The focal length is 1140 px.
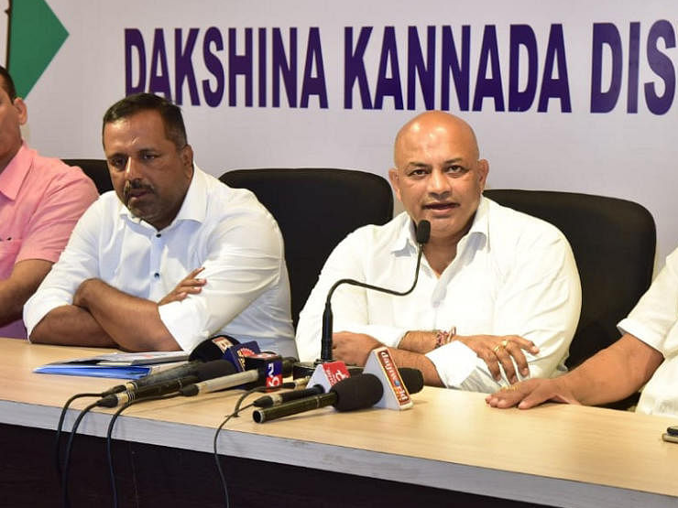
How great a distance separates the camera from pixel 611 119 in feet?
10.7

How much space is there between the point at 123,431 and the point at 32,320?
111 cm

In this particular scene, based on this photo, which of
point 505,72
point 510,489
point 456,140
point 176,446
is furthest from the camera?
point 505,72

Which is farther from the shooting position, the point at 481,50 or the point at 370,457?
the point at 481,50

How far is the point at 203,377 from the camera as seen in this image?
217 centimetres

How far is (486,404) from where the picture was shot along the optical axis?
2082 mm

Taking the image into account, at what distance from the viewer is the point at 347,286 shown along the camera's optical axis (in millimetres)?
2927

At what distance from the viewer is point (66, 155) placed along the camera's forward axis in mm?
4444

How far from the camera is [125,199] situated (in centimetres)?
313

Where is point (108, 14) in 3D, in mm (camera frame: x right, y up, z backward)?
(-858, 896, -4301)

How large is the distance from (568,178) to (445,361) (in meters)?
1.04

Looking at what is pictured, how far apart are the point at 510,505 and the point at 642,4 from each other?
200cm

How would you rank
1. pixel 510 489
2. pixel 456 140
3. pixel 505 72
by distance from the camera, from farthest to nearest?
pixel 505 72 → pixel 456 140 → pixel 510 489

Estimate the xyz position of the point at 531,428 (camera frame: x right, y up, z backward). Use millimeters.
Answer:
(321, -291, -1871)

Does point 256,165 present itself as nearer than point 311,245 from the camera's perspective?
No

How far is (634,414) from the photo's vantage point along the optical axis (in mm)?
1991

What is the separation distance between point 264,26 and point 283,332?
4.05 ft

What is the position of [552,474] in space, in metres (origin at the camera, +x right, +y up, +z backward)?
(0.30, -0.31, -1.56)

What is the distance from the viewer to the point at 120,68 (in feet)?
14.0

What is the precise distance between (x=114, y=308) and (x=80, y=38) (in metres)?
1.79

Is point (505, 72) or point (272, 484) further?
point (505, 72)

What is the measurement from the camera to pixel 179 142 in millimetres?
3177

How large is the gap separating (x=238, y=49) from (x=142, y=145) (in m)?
0.99
